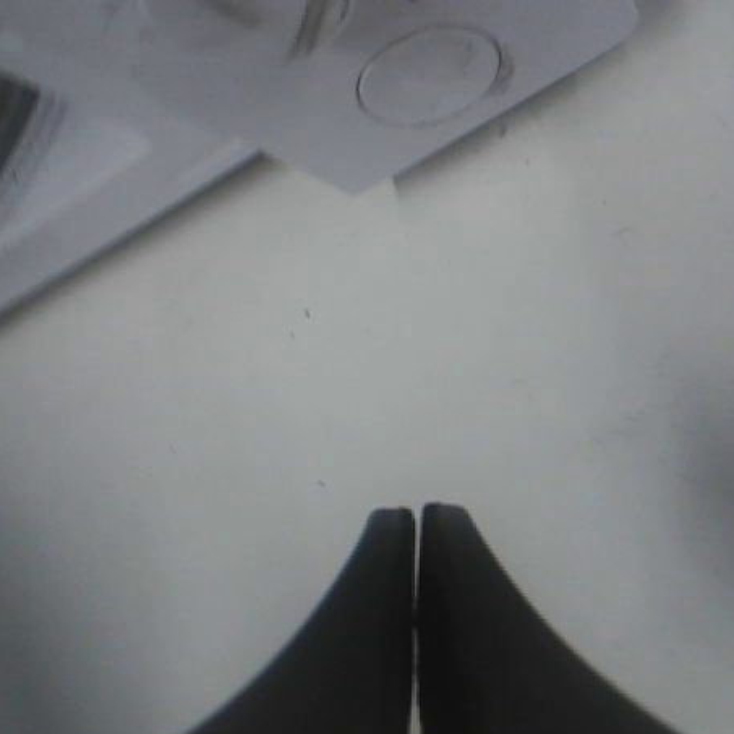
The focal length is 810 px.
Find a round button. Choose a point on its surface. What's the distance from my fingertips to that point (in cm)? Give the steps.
Where the fingertips would meet: at (412, 567), depth ≈ 12.0 cm
Round button: at (428, 73), depth ≈ 19.4 cm
Forward = object depth − fingertip depth = 19.4 − 12.0 = 7.4 cm
Right of the fingertips ≈ 0.4 cm
Down from the fingertips ≈ -9.9 cm
Distance = √(forward² + right² + down²) = √(7.4² + 0.4² + (-9.9)²) = 12.4 cm
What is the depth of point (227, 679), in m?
0.258
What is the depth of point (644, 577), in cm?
19.6
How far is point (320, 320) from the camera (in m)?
0.264
